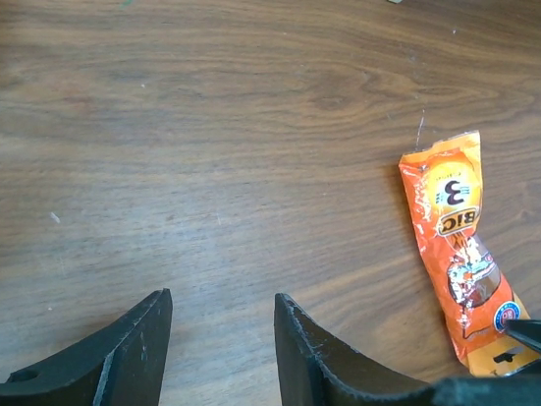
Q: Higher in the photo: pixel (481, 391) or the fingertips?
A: the fingertips
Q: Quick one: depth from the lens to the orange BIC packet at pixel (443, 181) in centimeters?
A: 28.2 cm
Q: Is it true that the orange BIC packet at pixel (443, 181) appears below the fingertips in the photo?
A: no
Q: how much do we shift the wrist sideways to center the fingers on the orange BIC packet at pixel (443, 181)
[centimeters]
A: right: 15.8 cm
